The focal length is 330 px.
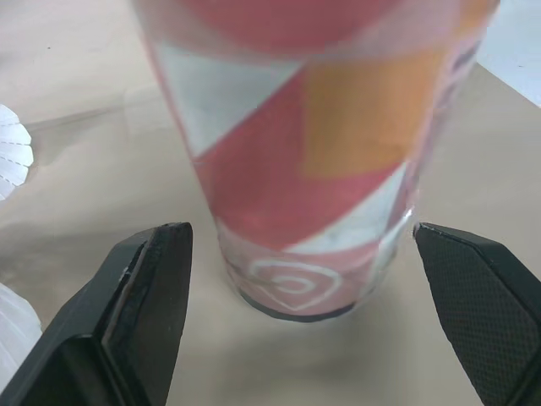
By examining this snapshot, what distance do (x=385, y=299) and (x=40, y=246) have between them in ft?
0.420

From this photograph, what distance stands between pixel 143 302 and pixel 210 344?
41 mm

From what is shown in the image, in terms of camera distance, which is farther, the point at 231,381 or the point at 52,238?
the point at 52,238

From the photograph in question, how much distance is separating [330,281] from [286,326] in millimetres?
20

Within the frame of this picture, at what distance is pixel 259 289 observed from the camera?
0.313 feet

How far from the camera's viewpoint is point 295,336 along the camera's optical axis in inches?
3.74

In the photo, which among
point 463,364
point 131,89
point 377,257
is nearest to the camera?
point 463,364

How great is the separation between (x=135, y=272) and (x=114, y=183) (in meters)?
0.093

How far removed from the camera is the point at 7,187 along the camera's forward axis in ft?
0.503

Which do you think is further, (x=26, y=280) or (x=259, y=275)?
(x=26, y=280)

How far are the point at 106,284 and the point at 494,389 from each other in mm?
78

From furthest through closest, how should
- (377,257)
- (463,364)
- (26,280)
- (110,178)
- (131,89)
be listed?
(131,89) → (110,178) → (26,280) → (377,257) → (463,364)

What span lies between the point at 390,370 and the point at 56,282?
0.368ft

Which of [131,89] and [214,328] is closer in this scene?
[214,328]

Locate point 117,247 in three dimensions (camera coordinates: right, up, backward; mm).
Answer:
(-34, -9, -72)

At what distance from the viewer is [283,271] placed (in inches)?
3.46

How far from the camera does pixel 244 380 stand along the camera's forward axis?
89 mm

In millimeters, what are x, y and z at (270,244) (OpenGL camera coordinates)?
(-1, -10, -83)

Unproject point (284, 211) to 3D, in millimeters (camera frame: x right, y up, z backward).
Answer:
(2, -1, -73)

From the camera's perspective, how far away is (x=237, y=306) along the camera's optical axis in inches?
4.04

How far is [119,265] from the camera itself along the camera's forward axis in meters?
0.066

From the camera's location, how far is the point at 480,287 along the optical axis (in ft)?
0.230

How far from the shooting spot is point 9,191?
0.153 m
